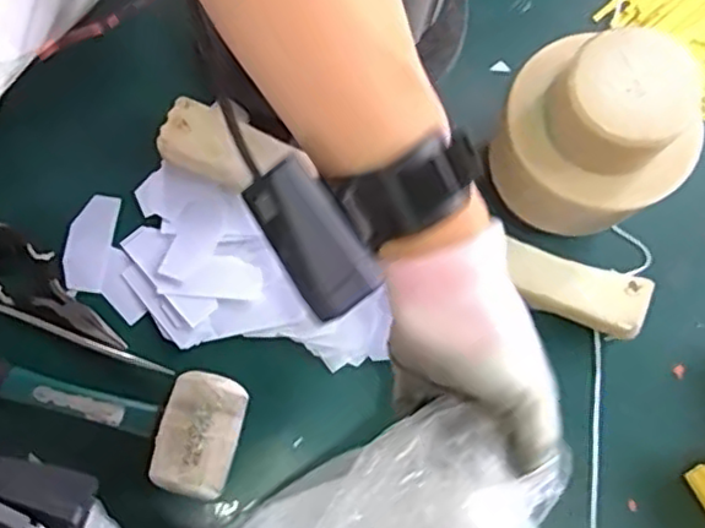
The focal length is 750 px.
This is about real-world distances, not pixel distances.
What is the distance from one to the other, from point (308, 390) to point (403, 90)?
0.242 m

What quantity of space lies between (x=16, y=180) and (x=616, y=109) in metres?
0.403

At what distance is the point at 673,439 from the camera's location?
1.668 feet

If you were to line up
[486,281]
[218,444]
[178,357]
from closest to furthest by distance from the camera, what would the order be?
[486,281] → [218,444] → [178,357]

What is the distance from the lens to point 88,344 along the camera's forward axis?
0.481 meters

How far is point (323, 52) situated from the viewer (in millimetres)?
313

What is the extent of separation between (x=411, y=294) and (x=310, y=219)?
63mm

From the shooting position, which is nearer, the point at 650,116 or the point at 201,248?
the point at 650,116

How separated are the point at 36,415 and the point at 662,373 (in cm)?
41.0

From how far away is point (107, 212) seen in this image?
1.689 feet

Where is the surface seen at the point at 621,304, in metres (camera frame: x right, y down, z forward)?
(0.167, 0.027, 0.501)

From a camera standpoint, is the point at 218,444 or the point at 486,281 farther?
the point at 218,444

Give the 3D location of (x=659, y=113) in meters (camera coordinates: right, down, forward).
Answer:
(0.165, -0.081, 0.445)

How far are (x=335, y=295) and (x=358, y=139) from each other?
2.63 inches

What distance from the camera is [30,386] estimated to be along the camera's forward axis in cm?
44.9

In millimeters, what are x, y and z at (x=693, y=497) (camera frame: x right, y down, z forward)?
(214, 150, 496)

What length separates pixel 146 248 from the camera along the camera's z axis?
0.508 meters

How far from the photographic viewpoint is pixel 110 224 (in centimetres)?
51.2

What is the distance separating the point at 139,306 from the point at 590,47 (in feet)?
1.035

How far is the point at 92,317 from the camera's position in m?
0.488

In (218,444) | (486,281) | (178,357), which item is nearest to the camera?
(486,281)

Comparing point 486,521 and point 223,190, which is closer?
point 486,521

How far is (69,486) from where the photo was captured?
32.1 centimetres
